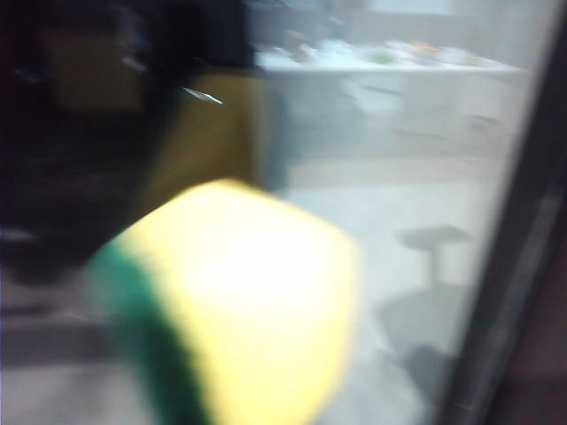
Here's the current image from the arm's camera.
Operator: Depth reading at the point at (29,281)?
A: 2.14m
B: 1.37m
C: 0.88m
Robot: C
Operator: Say which is more distant from the camera: the point at (37,220) or the point at (93,374).
A: the point at (93,374)
B: the point at (37,220)
Robot: B
Operator: Which would the camera see as farther away: the point at (67,412) or the point at (39,344)?
A: the point at (67,412)
B: the point at (39,344)
Robot: B
